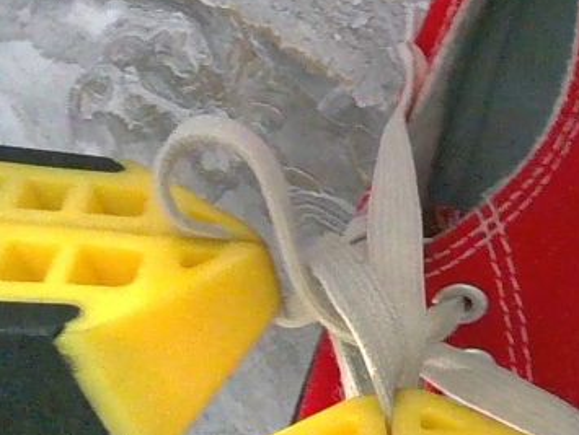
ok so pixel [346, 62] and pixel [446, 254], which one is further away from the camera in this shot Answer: Pixel [346, 62].
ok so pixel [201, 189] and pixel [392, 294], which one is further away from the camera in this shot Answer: Pixel [201, 189].
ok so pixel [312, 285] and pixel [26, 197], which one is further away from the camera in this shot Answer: Pixel [26, 197].
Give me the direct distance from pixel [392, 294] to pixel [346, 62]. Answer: Approximately 129 mm.
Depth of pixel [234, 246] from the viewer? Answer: Approximately 118 mm.
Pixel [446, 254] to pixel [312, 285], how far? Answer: Approximately 25 mm.
